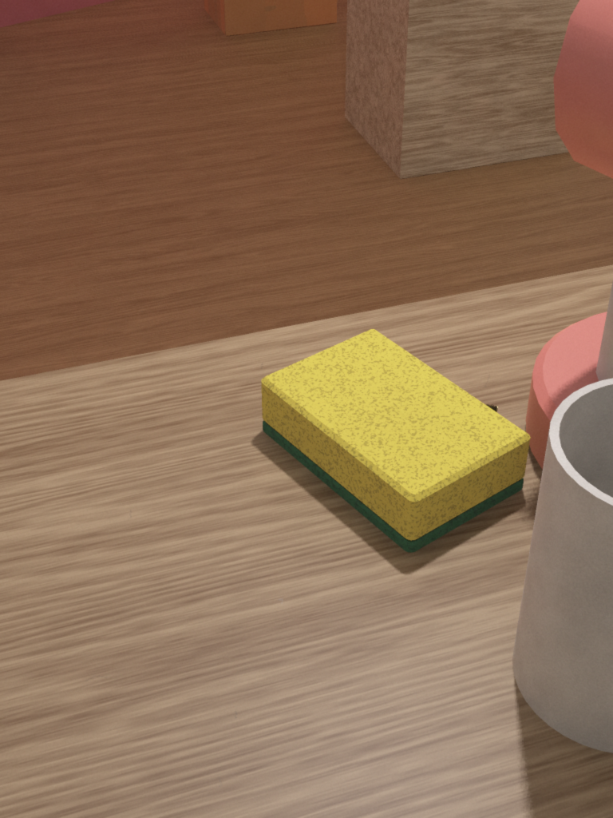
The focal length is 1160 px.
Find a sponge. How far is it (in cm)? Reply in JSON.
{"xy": [394, 438], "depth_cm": 48.5}
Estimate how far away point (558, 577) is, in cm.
37.2
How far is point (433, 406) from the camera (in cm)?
50.2
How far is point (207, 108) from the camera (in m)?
2.779
